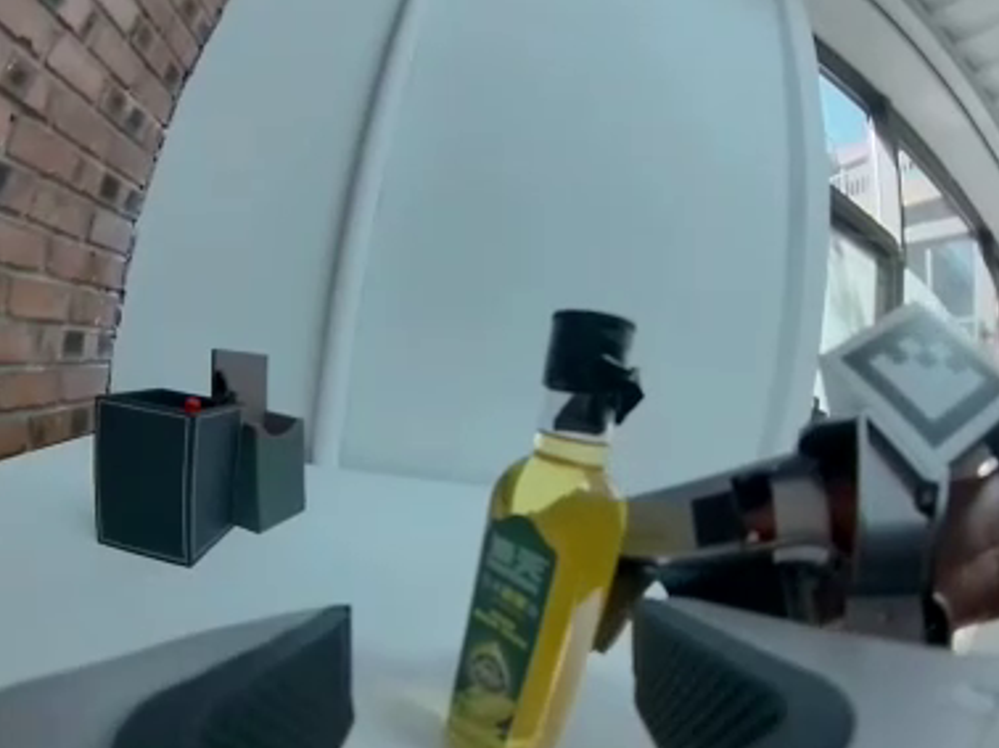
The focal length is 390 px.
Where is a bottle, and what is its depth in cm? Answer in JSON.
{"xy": [556, 508], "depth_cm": 13.0}
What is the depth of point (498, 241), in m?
0.610
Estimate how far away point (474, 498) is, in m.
0.571
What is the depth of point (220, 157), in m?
0.517
